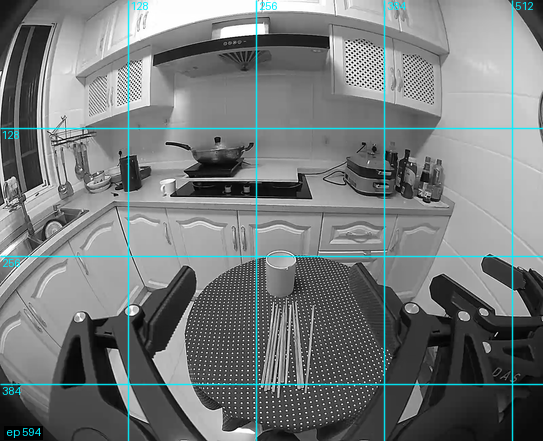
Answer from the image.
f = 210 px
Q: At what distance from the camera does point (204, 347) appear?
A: 391 millimeters
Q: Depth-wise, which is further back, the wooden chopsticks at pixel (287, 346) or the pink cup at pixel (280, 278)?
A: the pink cup
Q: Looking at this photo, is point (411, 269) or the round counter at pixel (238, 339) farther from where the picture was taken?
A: point (411, 269)
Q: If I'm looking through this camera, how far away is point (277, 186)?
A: 1187 millimeters
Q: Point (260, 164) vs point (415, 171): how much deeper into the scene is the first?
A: 349 millimeters
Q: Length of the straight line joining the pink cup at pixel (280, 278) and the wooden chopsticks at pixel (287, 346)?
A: 186 millimeters
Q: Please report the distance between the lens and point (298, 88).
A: 1269 millimeters
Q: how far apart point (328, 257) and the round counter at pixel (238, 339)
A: 820 millimeters
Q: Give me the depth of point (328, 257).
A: 1138 millimeters
